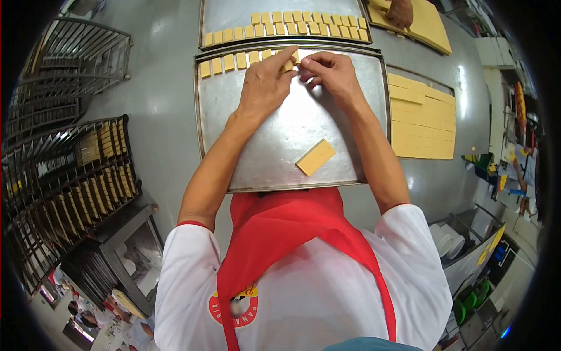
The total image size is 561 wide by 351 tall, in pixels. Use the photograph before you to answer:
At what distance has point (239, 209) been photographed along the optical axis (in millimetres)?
526

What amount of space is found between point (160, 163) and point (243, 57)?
141.6 cm

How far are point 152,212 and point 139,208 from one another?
150mm

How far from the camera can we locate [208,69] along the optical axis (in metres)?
0.314

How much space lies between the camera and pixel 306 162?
367 mm

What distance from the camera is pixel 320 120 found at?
14.10 inches

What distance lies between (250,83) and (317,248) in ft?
0.925

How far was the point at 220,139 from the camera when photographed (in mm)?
298

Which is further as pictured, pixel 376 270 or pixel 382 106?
pixel 382 106

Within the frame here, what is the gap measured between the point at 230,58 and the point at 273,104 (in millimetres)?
171

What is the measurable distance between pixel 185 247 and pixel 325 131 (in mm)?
346

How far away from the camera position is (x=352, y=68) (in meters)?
0.248

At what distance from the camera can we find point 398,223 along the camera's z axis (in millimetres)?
261

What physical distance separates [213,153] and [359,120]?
262 mm

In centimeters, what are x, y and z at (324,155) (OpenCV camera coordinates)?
(10.4, -5.3, 36.2)

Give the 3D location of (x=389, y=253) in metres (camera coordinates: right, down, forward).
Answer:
(0.190, 0.118, 0.234)

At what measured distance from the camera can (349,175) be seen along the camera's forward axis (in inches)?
15.52

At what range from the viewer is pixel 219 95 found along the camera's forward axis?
0.343 m

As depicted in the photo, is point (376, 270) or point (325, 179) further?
point (325, 179)

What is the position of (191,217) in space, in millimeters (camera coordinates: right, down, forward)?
(-152, 66, 301)
